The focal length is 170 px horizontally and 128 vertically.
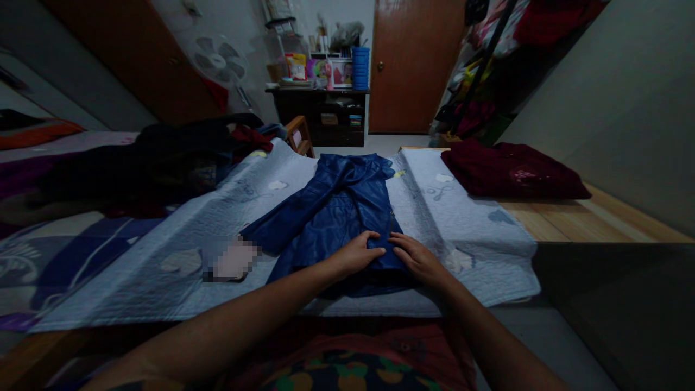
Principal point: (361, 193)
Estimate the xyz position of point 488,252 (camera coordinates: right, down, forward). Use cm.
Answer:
(29.4, 18.3, 39.1)

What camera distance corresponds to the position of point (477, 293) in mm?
331

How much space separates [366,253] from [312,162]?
0.591 metres

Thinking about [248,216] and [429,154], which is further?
[429,154]

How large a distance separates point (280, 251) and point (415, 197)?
16.39 inches

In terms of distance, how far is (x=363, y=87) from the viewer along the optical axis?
1.478 m

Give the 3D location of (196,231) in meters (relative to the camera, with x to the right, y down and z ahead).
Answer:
(-0.336, 0.104, 0.342)

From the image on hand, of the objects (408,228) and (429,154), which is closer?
(408,228)

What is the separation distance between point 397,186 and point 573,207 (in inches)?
20.15

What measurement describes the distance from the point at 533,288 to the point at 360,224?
402 mm

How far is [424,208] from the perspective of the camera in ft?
1.568

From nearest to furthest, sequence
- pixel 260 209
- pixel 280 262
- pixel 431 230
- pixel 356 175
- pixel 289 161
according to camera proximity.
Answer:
pixel 280 262 < pixel 431 230 < pixel 260 209 < pixel 356 175 < pixel 289 161

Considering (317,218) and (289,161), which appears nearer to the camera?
(317,218)

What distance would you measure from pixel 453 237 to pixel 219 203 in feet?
1.829

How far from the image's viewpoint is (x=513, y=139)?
31.52 inches

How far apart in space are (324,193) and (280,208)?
0.131m

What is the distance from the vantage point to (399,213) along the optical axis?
514 mm

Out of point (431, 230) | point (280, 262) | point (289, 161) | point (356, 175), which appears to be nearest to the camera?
point (280, 262)

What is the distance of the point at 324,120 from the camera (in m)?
1.770

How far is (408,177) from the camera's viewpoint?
618mm

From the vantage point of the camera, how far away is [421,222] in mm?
460

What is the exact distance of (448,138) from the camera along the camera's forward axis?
1113 millimetres

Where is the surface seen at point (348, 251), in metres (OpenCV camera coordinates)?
(-0.023, 0.135, 0.292)
